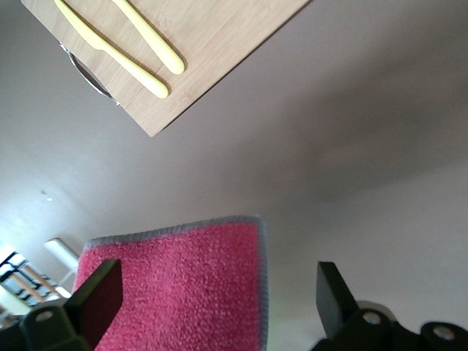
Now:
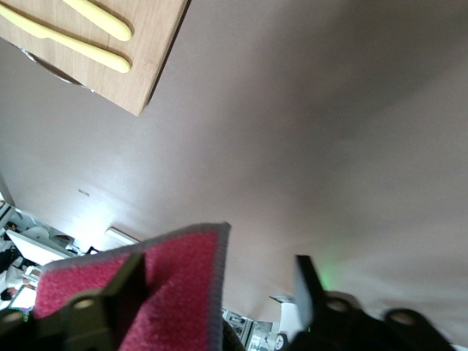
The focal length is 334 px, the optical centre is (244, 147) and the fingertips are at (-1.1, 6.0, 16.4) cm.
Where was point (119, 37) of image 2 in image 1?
[171, 69]
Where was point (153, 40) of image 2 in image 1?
[199, 80]
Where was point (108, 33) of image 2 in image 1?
[163, 63]
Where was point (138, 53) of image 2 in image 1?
[181, 86]
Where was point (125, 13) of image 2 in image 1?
[186, 53]
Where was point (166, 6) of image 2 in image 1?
[224, 59]
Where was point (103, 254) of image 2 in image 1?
[144, 235]
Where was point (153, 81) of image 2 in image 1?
[181, 112]
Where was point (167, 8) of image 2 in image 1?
[225, 61]
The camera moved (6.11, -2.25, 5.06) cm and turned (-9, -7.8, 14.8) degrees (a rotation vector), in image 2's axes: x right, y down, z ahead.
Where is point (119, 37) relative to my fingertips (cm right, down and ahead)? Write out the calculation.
Match in image 1: (171, 69)
Lens distortion: small
With the camera's turn undone = (171, 69) rotated by (9, 7.8, -14.8) degrees = (190, 31)
Parallax in x = 190 - 119 = 71 px
Pixels from centre = 190 - 244 = -54 px
Depth = (focal length · move right - pixels from centre · move ahead) / parallax = (334 · 6.11 - (-54) · 5.06) / 71 = (2040.74 - (-273.24)) / 71 = 2313.98 / 71 = 32.6 cm
Right of the camera = (x - centre x) · depth / focal length = (119 - 244) · 32.6 / 334 = -12.2 cm
Down from the camera = (y - centre y) · depth / focal length = (37 - 147) · 32.6 / 334 = -10.7 cm
Offset = (right, down, depth) - fingertips = (-12.2, -10.7, 32.6) - (-1.1, 6.0, 16.4) = (-11.1, -16.7, 16.2) cm
Between the fingers? no
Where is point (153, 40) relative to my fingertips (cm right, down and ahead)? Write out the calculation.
Match in image 1: (199, 80)
Lens distortion: small
With the camera's turn undone = (199, 80) rotated by (9, 7.8, -14.8) degrees = (220, 33)
Parallax in x = 220 - 153 = 67 px
Pixels from centre = 220 - 244 = -24 px
Depth = (focal length · move right - pixels from centre · move ahead) / parallax = (334 · 6.11 - (-24) · 5.06) / 67 = (2040.74 - (-121.44)) / 67 = 2162.18 / 67 = 32.3 cm
Right of the camera = (x - centre x) · depth / focal length = (153 - 244) · 32.3 / 334 = -8.8 cm
Down from the camera = (y - centre y) · depth / focal length = (40 - 147) · 32.3 / 334 = -10.3 cm
Offset = (right, down, depth) - fingertips = (-8.8, -10.3, 32.3) - (-1.1, 6.0, 16.4) = (-7.7, -16.3, 15.9) cm
Between the fingers? no
